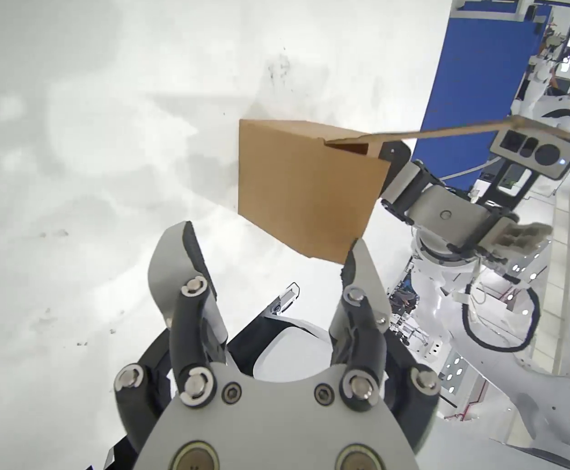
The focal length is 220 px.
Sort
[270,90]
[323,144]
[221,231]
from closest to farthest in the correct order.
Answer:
[323,144] < [270,90] < [221,231]

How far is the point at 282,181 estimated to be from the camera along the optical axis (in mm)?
153

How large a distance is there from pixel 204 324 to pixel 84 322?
135 mm

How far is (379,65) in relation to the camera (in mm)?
264

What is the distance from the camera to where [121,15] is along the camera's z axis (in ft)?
0.307

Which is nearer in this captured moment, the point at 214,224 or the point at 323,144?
the point at 323,144

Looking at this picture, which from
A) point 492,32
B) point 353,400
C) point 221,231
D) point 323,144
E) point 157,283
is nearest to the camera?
point 353,400

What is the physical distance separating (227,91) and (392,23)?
242 mm

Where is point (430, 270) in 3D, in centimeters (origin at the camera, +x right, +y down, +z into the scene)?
(19.8, 4.8, 29.7)

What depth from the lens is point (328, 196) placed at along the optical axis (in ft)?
0.445

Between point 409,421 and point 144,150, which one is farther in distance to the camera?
point 144,150

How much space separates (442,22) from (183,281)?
1.728 ft

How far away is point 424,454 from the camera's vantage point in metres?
0.292

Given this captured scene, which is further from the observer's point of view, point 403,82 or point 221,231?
point 403,82

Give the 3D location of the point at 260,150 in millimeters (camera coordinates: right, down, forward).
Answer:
(-18, -61, 159)

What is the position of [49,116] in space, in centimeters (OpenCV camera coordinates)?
(-11.0, -5.6, 9.0)

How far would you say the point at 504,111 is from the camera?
726 millimetres

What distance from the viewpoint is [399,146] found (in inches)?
7.55

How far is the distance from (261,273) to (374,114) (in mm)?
269

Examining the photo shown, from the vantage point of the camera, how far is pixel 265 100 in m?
0.175

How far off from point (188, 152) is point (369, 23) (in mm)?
235

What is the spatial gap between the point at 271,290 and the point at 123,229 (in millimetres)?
216

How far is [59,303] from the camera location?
0.408 ft
